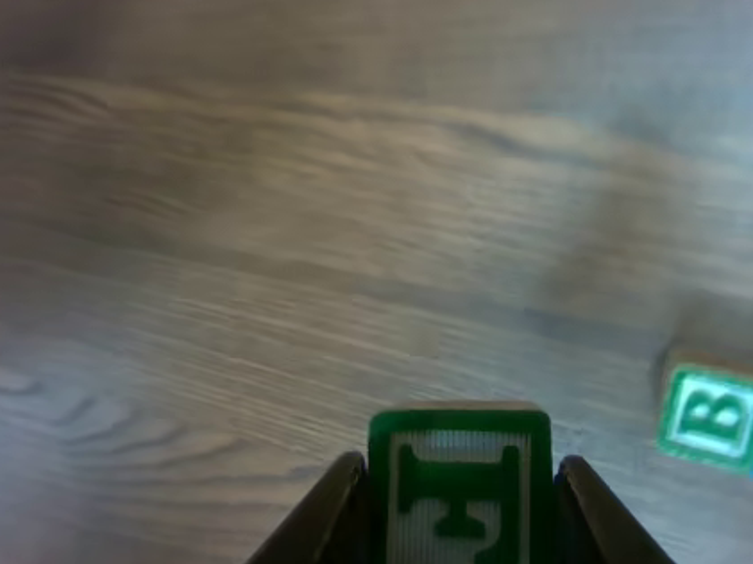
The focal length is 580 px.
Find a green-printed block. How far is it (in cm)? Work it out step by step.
Pixel: (460, 462)
Opposite edges: (376, 500), (553, 500)
Apparent size = 553 - 376 = 177 px
Actual size ≈ 2.6 cm
Distance = focal length × actual size / apparent size = 580 × 2.6 / 177 = 8.5 cm
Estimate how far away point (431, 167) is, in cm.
22.7
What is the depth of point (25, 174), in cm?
29.3
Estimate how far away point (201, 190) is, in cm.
26.2
